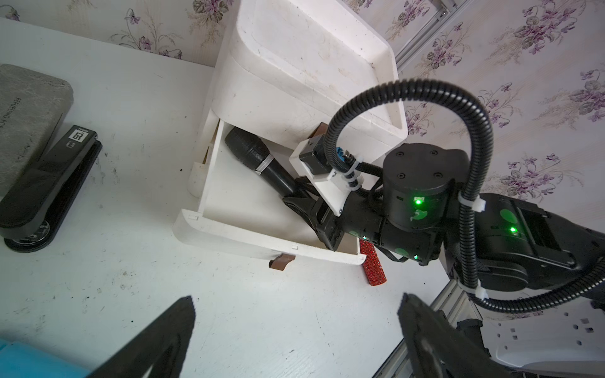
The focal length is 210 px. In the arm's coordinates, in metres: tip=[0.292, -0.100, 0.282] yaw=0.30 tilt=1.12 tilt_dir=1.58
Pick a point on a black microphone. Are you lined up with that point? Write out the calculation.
Black microphone: at (258, 160)
Where the gripper would land if lowered vertically: (197, 324)
Error right in the image: about 0.011 m
Error up in the image: about 0.170 m
Image right, in the arm's axes = (cos(yaw), sin(yaw)) = (cos(0.30), sin(0.30)) = (0.955, 0.296)
Image up, in the arm's axes = (-sin(yaw), cos(yaw)) = (-0.296, 0.955)
Move = error right * image right + error up * image up = 0.011 * (0.955, 0.296) + 0.170 * (-0.296, 0.955) = (-0.040, 0.166) m
Goal = tip + move = (0.292, -0.100) + (-0.040, 0.166) = (0.252, 0.066) m
Distance to move = sqrt((-0.040)^2 + 0.166^2) = 0.171 m
Lined up (within 0.02 m)? 0.171 >= 0.02, so no
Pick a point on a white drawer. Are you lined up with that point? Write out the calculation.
White drawer: at (229, 235)
Where the gripper would land if lowered vertically: (197, 324)
Error right in the image: about -0.011 m, after correcting for the viewing angle (in raw pixels, the point is right of the landing spot)
Error up in the image: about 0.066 m
Image right, in the arm's axes = (cos(yaw), sin(yaw)) = (cos(0.30), sin(0.30)) = (0.955, 0.296)
Image up, in the arm's axes = (-sin(yaw), cos(yaw)) = (-0.296, 0.955)
Move = error right * image right + error up * image up = -0.011 * (0.955, 0.296) + 0.066 * (-0.296, 0.955) = (-0.030, 0.060) m
Goal = tip + move = (0.292, -0.100) + (-0.030, 0.060) = (0.262, -0.040) m
Distance to move = sqrt((-0.030)^2 + 0.060^2) = 0.067 m
Lined up (within 0.02 m)? 0.067 >= 0.02, so no
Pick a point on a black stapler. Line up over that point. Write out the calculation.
Black stapler: at (49, 183)
Where the gripper would land if lowered vertically: (197, 324)
Error right in the image: about -0.191 m
Error up in the image: about 0.121 m
Image right, in the arm's axes = (cos(yaw), sin(yaw)) = (cos(0.30), sin(0.30)) = (0.955, 0.296)
Image up, in the arm's axes = (-sin(yaw), cos(yaw)) = (-0.296, 0.955)
Move = error right * image right + error up * image up = -0.191 * (0.955, 0.296) + 0.121 * (-0.296, 0.955) = (-0.218, 0.059) m
Goal = tip + move = (0.292, -0.100) + (-0.218, 0.059) = (0.074, -0.041) m
Distance to move = sqrt((-0.218)^2 + 0.059^2) = 0.226 m
Lined up to begin with (within 0.02 m)? 0.226 >= 0.02, so no
